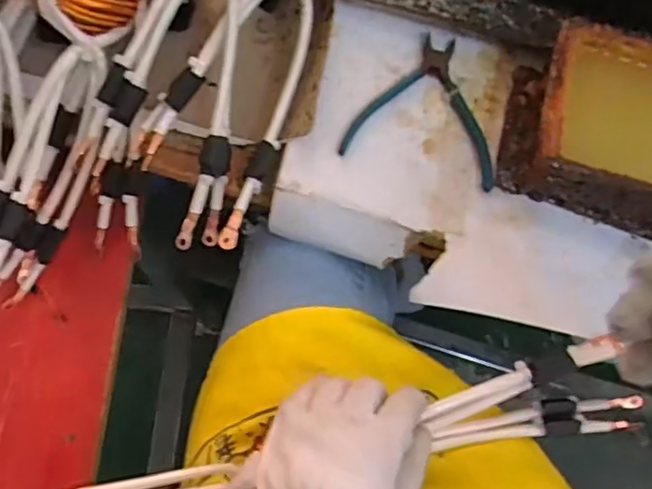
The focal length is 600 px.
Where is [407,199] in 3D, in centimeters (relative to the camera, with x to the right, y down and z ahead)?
(6.6, -3.6, 48.1)

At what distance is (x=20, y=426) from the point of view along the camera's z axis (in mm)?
481

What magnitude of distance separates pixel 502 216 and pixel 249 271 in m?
0.220

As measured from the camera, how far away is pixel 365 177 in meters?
0.485

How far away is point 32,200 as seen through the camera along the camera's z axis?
491mm

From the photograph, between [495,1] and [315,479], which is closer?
[315,479]

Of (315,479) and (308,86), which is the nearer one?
(315,479)

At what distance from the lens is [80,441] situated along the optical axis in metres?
0.479

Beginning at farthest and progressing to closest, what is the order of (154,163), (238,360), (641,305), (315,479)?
(154,163) > (238,360) > (315,479) > (641,305)

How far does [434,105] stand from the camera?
0.512m

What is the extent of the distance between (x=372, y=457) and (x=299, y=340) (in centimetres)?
15.6

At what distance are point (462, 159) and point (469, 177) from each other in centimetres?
1.8

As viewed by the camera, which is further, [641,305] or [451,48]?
[451,48]

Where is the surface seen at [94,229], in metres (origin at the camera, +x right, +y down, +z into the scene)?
(-0.197, -0.013, 0.508)

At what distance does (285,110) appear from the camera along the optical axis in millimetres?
483

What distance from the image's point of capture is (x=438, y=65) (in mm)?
520

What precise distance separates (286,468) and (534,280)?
0.270 m

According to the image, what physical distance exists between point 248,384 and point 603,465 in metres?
1.105

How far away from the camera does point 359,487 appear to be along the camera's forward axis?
31.1 centimetres

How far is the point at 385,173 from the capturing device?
0.488m

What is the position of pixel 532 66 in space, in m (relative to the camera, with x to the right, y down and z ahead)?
(0.183, -0.157, 0.528)

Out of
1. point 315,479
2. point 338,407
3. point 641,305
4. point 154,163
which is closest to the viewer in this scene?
point 641,305

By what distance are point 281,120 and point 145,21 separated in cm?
12.7
